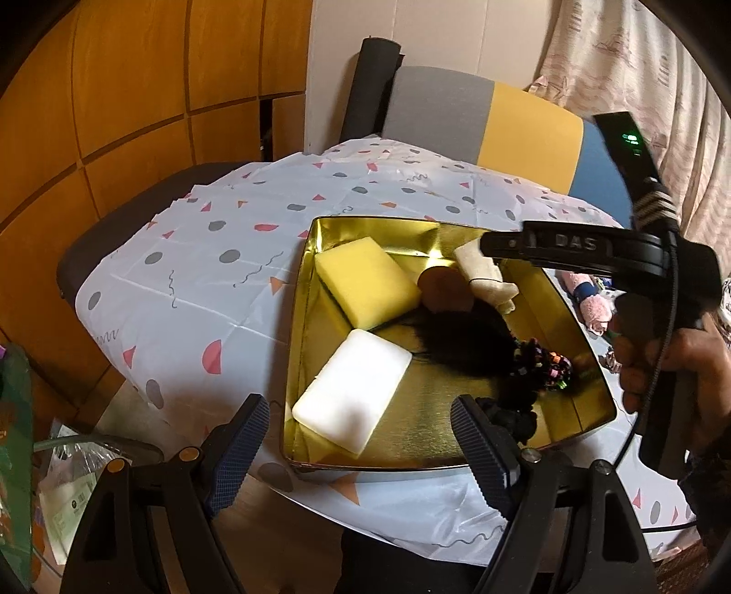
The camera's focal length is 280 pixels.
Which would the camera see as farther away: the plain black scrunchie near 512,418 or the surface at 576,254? It would be the plain black scrunchie near 512,418.
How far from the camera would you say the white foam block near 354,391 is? 8 inches or so.
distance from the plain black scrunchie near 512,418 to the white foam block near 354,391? 5 inches
